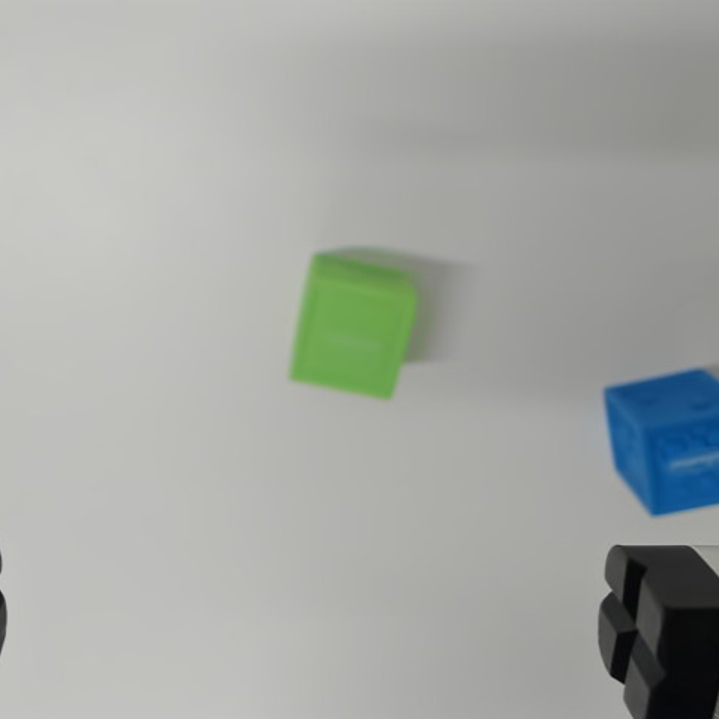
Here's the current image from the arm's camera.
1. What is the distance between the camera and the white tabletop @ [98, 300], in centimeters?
approx. 42.5 centimeters
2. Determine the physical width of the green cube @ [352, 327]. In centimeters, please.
approx. 5.6 centimeters
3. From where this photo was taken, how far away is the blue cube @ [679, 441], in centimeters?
approx. 38.3 centimeters
